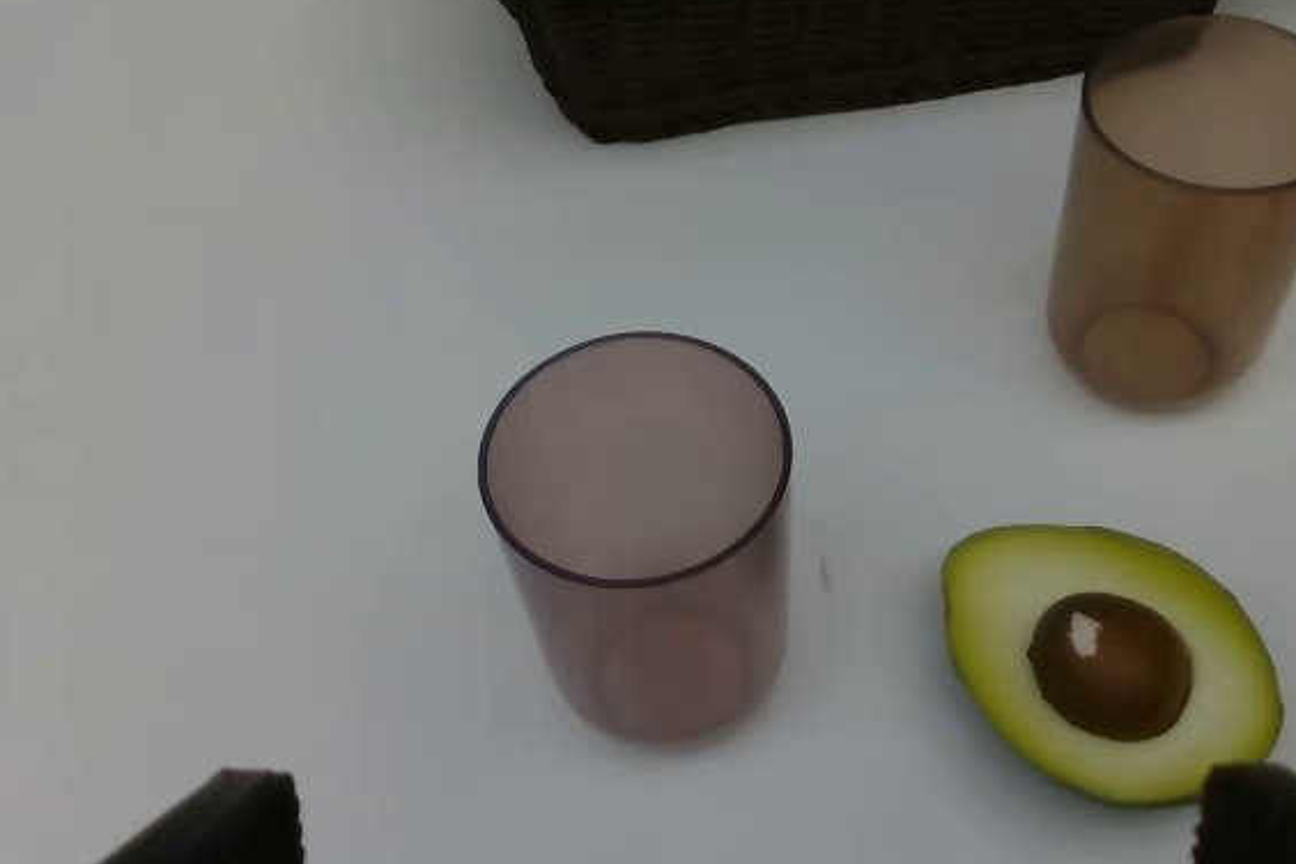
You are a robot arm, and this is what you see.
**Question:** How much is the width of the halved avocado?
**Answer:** about 76 mm

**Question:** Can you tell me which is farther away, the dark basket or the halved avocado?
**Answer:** the dark basket

